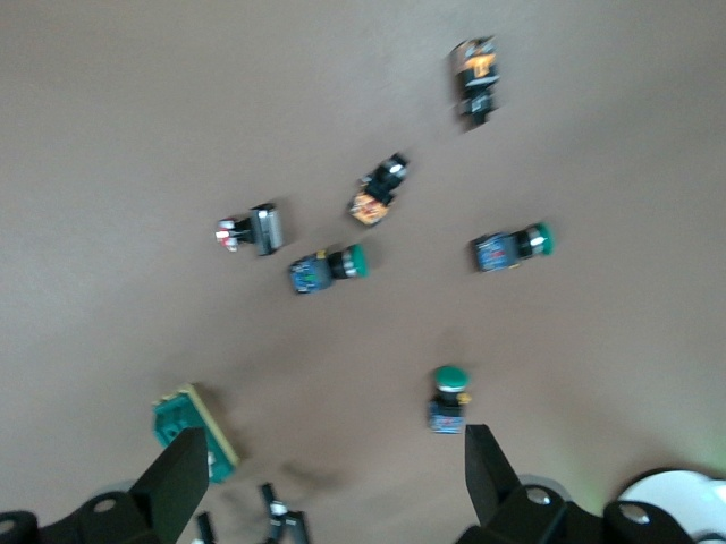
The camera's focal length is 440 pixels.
distance from the switch seen at [172, 419] to the spot at [601, 240] is roughly 20.6 inches
Ranking the spot at [381, 183] and the spot at [293, 527] by depth, the farther comes out as the spot at [293, 527].
The switch seen at [172, 419] appears at a camera distance of 19.2 inches.
Seen from the camera, the spot at [601, 240] lies at a depth of 19.5 inches.
Seen from the camera, the spot at [255, 221] lies at a depth of 17.3 inches.
Along the camera's viewing axis, the spot at [193, 288] is 19.2 inches out.
The segment joining the spot at [381, 183] and the spot at [193, 288] has a length of 9.4 inches.
In this image, the depth of the spot at [601, 190] is roughly 18.8 inches.
